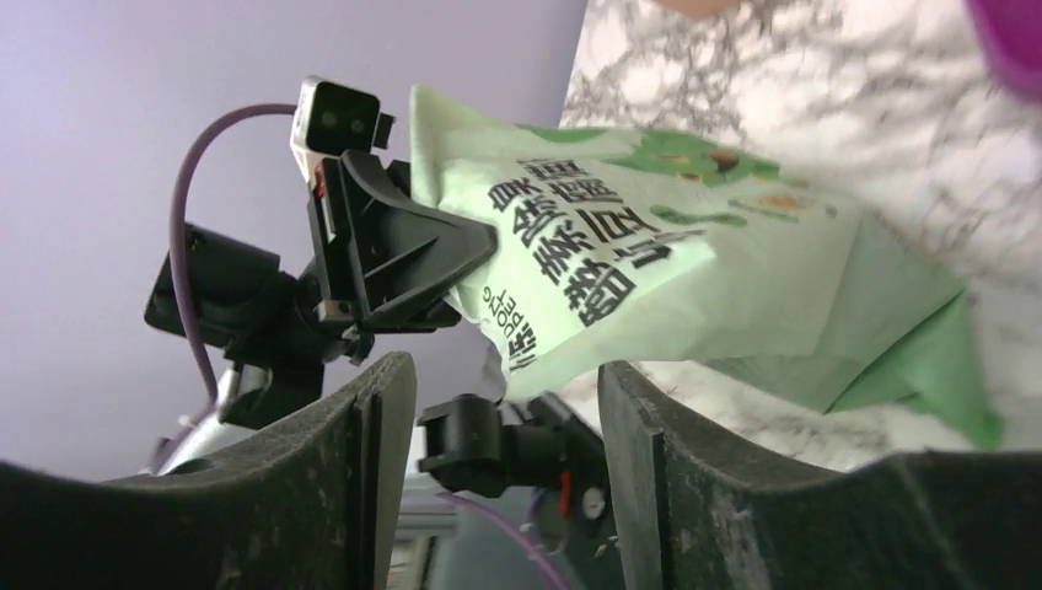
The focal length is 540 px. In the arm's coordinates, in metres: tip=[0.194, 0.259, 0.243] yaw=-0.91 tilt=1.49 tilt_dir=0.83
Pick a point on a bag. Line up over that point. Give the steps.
Bag: pixel (678, 257)
Where the gripper would land: (981, 443)
Offset right in the image ≈ 0.016 m (as if seen from straight overhead; perspective puts the point's pixel left of the landing spot)
Offset up in the image ≈ 0.041 m
Image right, in the arm's axes = (cos(yaw), sin(yaw)) = (cos(-0.91), sin(-0.91)) = (0.614, -0.790)
Image up, in the arm's axes = (-sin(yaw), cos(yaw)) = (0.790, 0.614)
Move = offset right × image right + offset up × image up = 0.016 × (0.614, -0.790) + 0.041 × (0.790, 0.614) = (0.042, 0.013) m
New position = tip + move = (0.194, 0.259) + (0.042, 0.013) = (0.236, 0.272) m
Distance to move = √(0.042² + 0.013²) = 0.044 m
Already lined up (within 0.02 m)? 0.044 ≥ 0.02, so no
